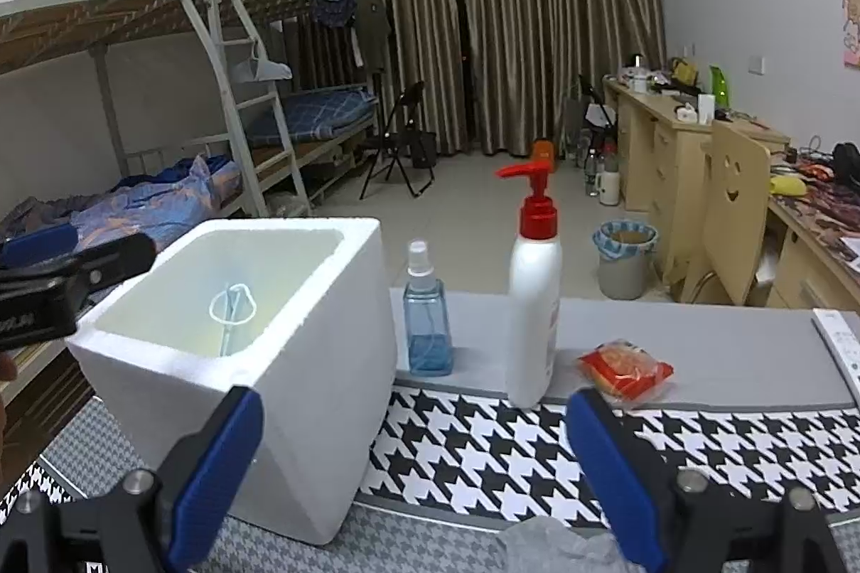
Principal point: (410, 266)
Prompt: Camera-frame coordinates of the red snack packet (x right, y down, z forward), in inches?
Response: (7.2, 3.2, 13.3)

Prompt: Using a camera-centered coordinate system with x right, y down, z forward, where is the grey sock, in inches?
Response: (3.4, 6.7, 7.7)

